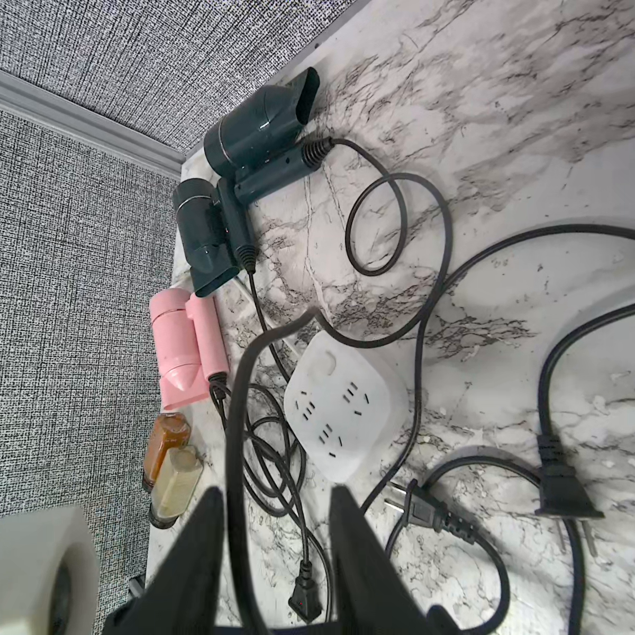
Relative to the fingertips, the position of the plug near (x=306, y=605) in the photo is lower.
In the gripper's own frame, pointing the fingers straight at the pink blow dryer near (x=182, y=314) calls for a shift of 140 mm to the left and 147 mm down.
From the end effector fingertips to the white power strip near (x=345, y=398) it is 205 mm.
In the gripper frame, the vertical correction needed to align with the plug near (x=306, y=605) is 270 mm down.
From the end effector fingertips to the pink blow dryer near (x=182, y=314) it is 439 mm.
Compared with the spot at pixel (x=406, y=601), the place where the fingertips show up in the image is higher.
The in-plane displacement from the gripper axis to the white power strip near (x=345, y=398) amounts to 54 mm to the right and 104 mm down.
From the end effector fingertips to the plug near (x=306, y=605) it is 292 mm.
